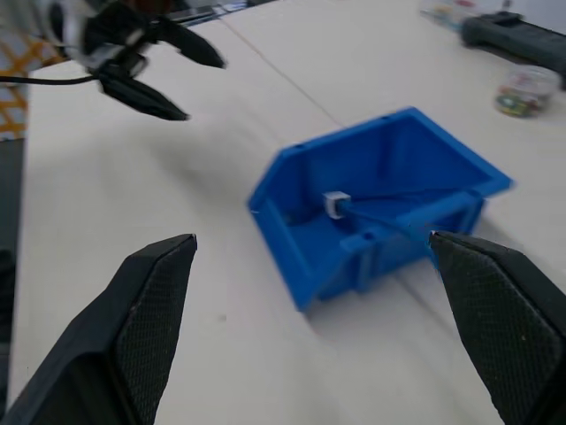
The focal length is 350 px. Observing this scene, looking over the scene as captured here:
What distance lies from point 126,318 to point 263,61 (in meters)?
0.601

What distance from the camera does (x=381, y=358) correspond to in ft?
0.791

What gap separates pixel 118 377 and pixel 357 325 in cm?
22.6

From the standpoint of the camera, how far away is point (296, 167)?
29.6 cm

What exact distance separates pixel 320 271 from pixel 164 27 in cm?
27.7

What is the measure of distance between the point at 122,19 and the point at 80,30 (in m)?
0.037

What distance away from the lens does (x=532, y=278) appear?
0.069 meters

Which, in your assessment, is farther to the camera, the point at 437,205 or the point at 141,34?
the point at 141,34

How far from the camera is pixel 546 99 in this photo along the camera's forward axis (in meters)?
0.407

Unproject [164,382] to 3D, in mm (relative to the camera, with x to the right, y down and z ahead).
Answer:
(-25, 37, 76)

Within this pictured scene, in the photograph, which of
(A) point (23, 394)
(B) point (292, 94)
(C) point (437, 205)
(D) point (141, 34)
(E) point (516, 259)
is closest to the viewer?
(A) point (23, 394)

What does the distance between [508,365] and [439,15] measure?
728mm

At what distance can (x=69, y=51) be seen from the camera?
1.024ft

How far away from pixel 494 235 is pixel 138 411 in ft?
1.019

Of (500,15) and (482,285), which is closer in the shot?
(482,285)

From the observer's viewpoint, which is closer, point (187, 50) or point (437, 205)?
point (437, 205)

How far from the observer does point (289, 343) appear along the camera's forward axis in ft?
0.857

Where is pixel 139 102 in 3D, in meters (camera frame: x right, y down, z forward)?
(-0.122, -0.097, 0.302)

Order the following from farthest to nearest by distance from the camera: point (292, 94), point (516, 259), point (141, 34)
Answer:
point (292, 94)
point (141, 34)
point (516, 259)

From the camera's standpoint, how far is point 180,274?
0.291 feet

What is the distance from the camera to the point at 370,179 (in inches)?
13.04

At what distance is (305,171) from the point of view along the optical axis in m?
0.301

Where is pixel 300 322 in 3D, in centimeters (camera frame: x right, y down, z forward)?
(1.7, 8.5, 26.9)
